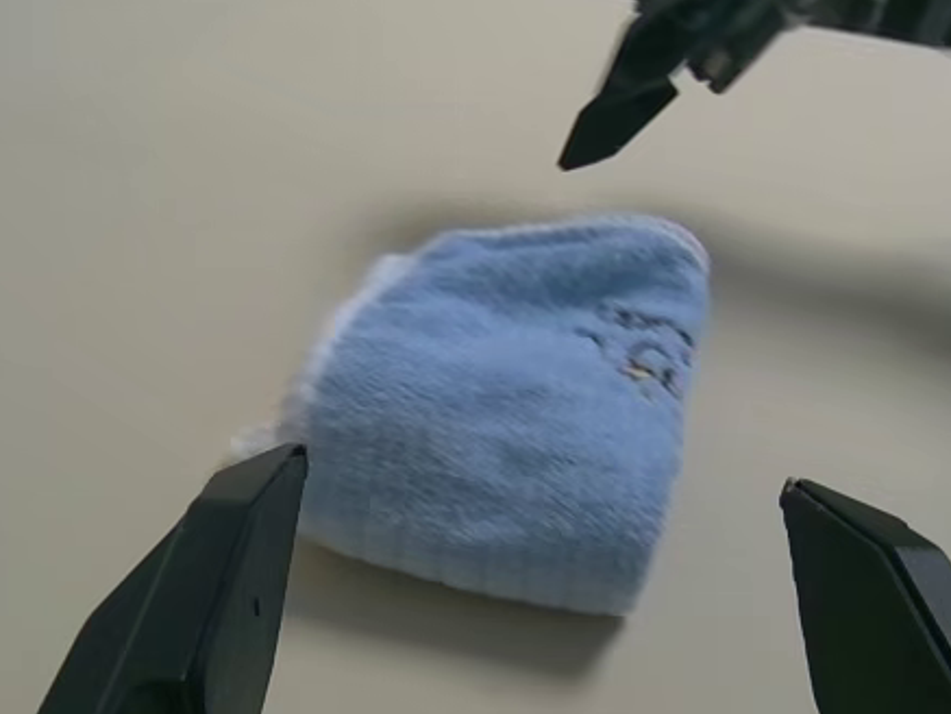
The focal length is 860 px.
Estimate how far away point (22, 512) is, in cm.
28.8
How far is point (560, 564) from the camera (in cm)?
25.6
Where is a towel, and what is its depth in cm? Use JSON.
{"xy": [482, 408], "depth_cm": 27.6}
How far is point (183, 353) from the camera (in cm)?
34.7
